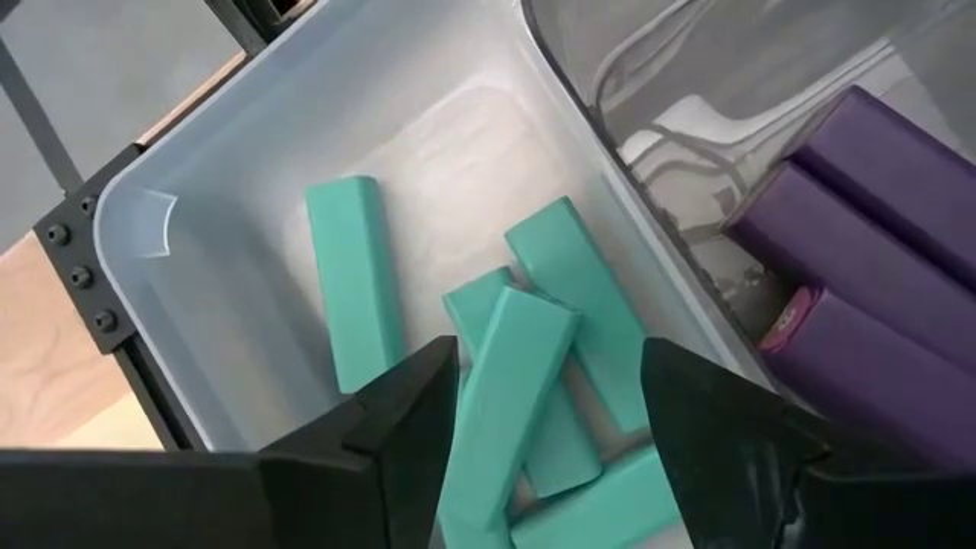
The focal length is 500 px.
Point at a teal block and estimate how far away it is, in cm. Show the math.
Position in the image: (357, 279)
Endpoints: (320, 290), (394, 277)
Size in pixels = sqrt((394 - 320)**2 + (290 - 277)**2) = 75 px
Physical size ~ 2.8 cm
Distance from the camera = focal length * physical size / size in pixels = 500 * 2.8 / 75 = 18.7 cm
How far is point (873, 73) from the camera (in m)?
0.151
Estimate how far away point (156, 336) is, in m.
0.137
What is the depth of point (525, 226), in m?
0.163
